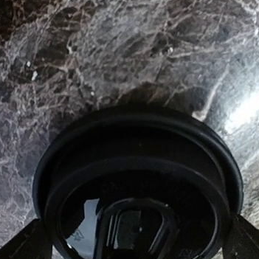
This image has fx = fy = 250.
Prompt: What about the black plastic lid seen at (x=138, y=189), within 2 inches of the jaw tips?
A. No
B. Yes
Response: B

